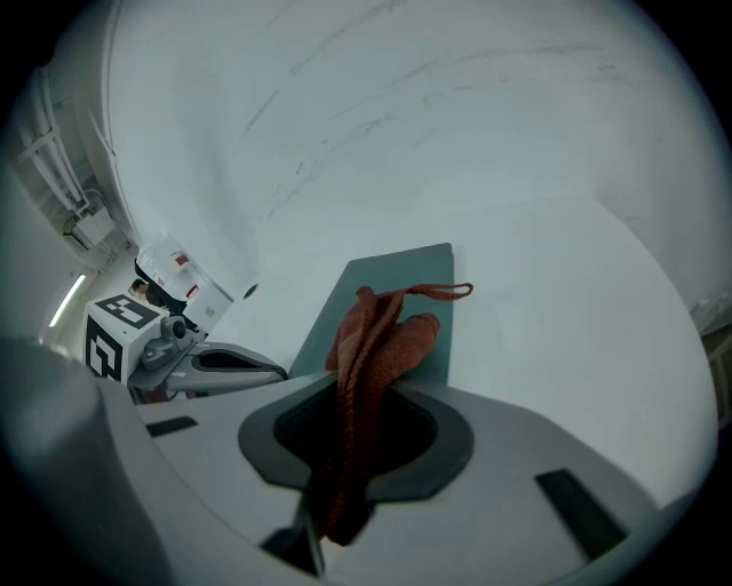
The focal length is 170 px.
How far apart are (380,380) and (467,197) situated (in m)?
0.27

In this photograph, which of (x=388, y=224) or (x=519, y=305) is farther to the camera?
(x=388, y=224)

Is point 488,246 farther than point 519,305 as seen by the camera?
Yes

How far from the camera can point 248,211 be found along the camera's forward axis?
0.38 metres

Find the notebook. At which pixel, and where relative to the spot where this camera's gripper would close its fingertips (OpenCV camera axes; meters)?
(432,269), offset (0.077, -0.073, 0.067)

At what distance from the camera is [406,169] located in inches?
8.62

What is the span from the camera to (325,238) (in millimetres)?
375

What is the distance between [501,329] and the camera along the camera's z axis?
0.11 meters

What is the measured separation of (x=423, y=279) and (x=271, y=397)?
158mm

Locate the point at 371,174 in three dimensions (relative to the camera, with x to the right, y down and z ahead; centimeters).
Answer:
(0.8, -17.8, 24.1)

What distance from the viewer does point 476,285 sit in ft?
0.47

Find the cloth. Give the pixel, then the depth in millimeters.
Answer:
(370, 342), 94 millimeters

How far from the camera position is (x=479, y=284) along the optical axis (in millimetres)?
143

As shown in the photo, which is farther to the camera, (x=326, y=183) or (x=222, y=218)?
(x=222, y=218)

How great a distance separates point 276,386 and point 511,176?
1.082 feet

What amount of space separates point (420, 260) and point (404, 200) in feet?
0.43

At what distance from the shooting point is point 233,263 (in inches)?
25.35

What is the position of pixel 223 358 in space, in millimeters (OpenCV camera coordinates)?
(-147, 72, 142)

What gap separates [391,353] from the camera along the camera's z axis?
9.4 centimetres
